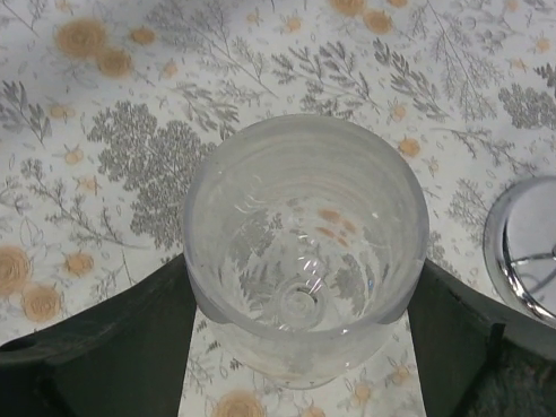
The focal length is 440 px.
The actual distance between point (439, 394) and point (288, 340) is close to 4.4 centimeters.
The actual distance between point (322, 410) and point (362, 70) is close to 31.3 centimeters.
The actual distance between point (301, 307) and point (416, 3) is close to 41.1 centimeters.
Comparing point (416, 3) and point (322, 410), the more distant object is point (416, 3).
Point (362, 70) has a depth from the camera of 43.5 centimeters.
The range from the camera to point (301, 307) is 17.8 centimeters.
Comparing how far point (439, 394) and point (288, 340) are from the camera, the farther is point (288, 340).
